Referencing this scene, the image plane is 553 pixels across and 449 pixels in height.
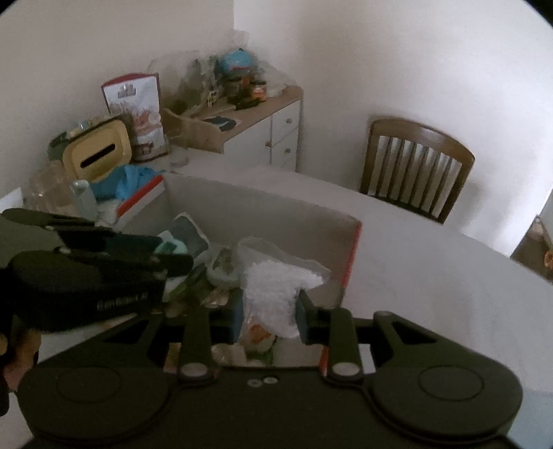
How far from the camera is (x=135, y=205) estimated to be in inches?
11.57

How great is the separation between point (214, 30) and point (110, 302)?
112.2 centimetres

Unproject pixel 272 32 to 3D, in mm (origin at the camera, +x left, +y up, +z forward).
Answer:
(-2, 864, 839)

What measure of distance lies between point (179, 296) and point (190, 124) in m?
0.487

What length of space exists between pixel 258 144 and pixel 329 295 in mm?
608

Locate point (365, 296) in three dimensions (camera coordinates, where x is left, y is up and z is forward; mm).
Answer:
(-122, -80, 318)

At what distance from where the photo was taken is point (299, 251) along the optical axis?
12.79 inches

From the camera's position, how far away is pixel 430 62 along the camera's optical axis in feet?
2.155

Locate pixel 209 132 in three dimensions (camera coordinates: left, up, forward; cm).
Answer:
(15.6, 25.9, 59.3)

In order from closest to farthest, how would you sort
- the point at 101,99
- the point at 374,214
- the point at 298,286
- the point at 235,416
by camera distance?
the point at 235,416 → the point at 298,286 → the point at 374,214 → the point at 101,99

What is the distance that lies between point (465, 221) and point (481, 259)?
0.820m

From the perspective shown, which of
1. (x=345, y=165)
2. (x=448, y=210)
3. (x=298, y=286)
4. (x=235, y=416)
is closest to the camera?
(x=235, y=416)

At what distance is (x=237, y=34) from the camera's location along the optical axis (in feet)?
2.879

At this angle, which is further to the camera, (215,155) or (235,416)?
(215,155)

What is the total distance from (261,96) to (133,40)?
508mm

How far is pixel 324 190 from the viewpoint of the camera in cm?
48.6

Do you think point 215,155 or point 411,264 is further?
point 215,155

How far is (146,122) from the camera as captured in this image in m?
0.515

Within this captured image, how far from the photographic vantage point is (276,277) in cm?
15.1

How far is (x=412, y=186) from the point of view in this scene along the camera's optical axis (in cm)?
95.5

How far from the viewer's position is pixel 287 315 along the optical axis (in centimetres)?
13.9

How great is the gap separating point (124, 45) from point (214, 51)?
0.447m

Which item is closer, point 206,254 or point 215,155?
point 206,254
